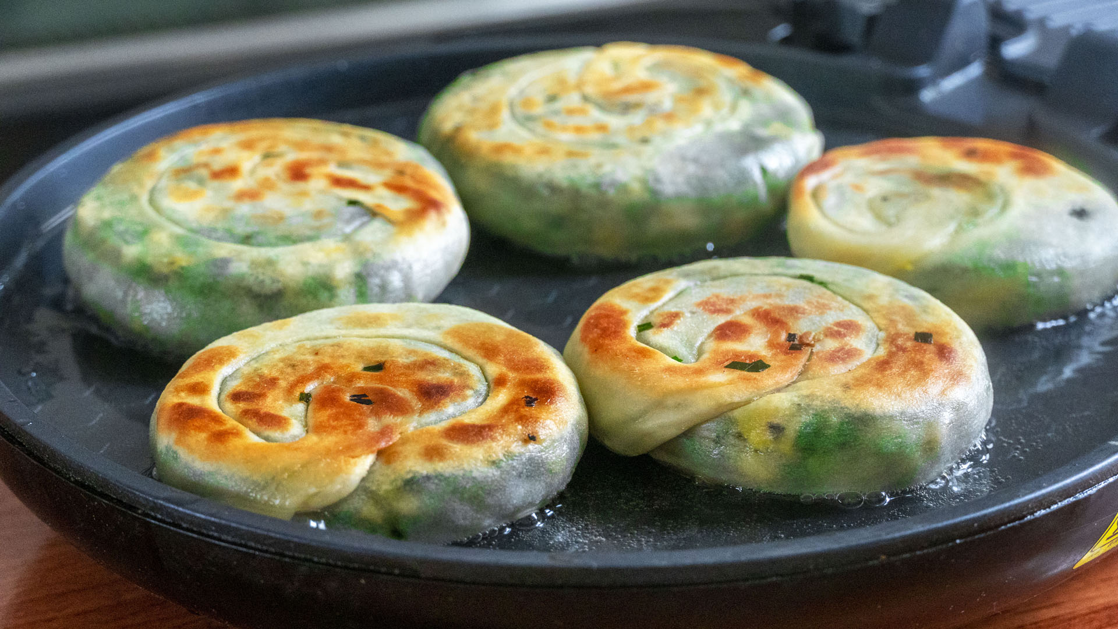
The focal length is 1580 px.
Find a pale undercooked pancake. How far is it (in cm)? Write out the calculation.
Pixel: (376, 419)
Opposite edges: (151, 419), (584, 422)
Span in the image = sqrt((584 - 151)^2 + (422 - 419)^2) = 433 px
Actual span: about 9.8 cm
Depth = focal length * actual span / span in the image = 1580 * 9.8 / 433 = 35.8 cm
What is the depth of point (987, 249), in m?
0.431
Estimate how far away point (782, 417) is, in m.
0.361
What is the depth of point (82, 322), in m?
0.441
